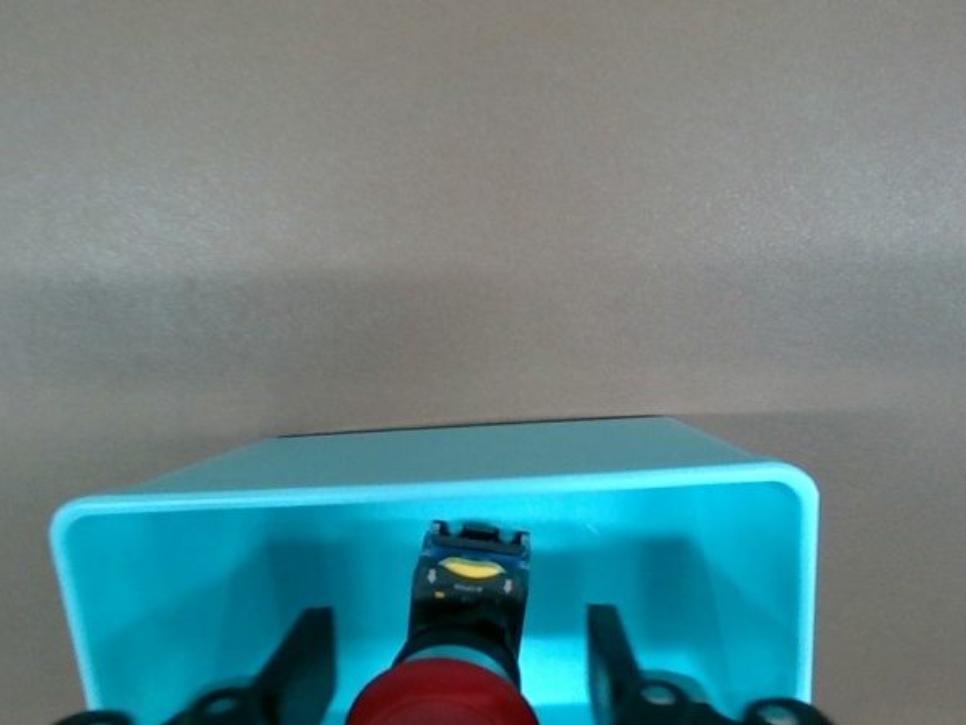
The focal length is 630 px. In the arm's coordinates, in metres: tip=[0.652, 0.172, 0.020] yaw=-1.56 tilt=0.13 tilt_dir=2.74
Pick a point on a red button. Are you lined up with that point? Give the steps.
Red button: pixel (436, 719)
Where the gripper would land: (471, 582)
Error right in the image ≈ 0.001 m
Error up in the image ≈ 0.017 m (measured parallel to the ground, though from here the point appears below the landing spot)
Image right, in the arm's axes = (cos(yaw), sin(yaw)) = (cos(-1.56), sin(-1.56)) = (0.011, -1.000)
Image up, in the arm's axes = (-sin(yaw), cos(yaw)) = (1.000, 0.011)
Move = error right × image right + error up × image up = 0.001 × (0.011, -1.000) + 0.017 × (1.000, 0.011) = (0.017, -0.001) m
New position = tip + move = (0.652, 0.172) + (0.017, -0.001) = (0.669, 0.171) m
Length of the move = √(0.017² + (-0.001)²) = 0.017 m
Lined up (within 0.02 m)? 0.017 < 0.02, so yes
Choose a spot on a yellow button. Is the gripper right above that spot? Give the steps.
Yellow button: pixel (475, 569)
Where the gripper would land: (471, 582)
Error right in the image ≈ 0.005 m
Error up in the image ≈ 0.025 m
Image right, in the arm's axes = (cos(yaw), sin(yaw)) = (cos(-1.56), sin(-1.56)) = (0.011, -1.000)
Image up, in the arm's axes = (-sin(yaw), cos(yaw)) = (1.000, 0.011)
Move = error right × image right + error up × image up = 0.005 × (0.011, -1.000) + 0.025 × (1.000, 0.011) = (0.025, -0.005) m
New position = tip + move = (0.652, 0.172) + (0.025, -0.005) = (0.677, 0.167) m
Length of the move = √(0.025² + (-0.005)²) = 0.025 m
Lined up (within 0.02 m)? 0.025 ≥ 0.02, so no
